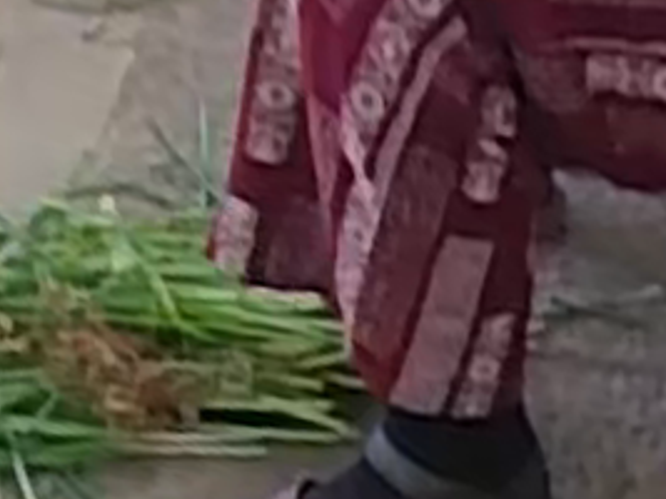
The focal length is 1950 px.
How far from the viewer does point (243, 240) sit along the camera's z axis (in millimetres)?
1076

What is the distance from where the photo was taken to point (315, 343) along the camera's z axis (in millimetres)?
1308

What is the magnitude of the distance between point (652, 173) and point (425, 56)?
0.498 feet

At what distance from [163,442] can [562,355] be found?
292 millimetres

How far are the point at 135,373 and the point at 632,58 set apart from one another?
1.539 feet

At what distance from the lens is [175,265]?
4.422 ft

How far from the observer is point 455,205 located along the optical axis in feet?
3.24

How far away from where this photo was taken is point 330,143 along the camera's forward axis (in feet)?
3.29

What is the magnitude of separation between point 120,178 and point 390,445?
22.56 inches

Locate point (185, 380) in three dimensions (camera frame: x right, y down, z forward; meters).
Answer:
(-0.098, 0.087, 1.306)

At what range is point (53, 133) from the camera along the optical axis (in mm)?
1677

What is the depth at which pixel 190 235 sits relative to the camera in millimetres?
1397

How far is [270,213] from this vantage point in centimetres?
106.6

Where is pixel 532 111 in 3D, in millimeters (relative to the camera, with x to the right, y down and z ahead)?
(101, -70, 987)

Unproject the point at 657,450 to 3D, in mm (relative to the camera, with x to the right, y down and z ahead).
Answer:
(211, 130, 1277)

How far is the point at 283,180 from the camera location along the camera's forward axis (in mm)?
1052

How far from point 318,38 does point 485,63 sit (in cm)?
8.5
